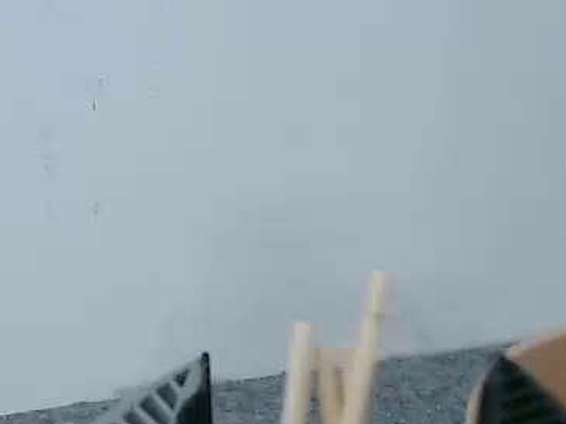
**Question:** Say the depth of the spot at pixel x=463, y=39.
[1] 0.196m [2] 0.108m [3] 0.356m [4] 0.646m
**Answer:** [3] 0.356m

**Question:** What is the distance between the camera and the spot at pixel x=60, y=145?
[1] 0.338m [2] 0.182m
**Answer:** [1] 0.338m

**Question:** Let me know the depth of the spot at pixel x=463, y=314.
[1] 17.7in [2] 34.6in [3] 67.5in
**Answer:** [1] 17.7in

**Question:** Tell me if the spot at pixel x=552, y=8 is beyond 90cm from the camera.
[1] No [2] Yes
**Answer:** [1] No

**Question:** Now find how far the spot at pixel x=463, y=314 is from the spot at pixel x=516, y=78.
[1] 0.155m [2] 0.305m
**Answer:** [1] 0.155m

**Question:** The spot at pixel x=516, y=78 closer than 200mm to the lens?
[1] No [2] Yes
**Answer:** [1] No

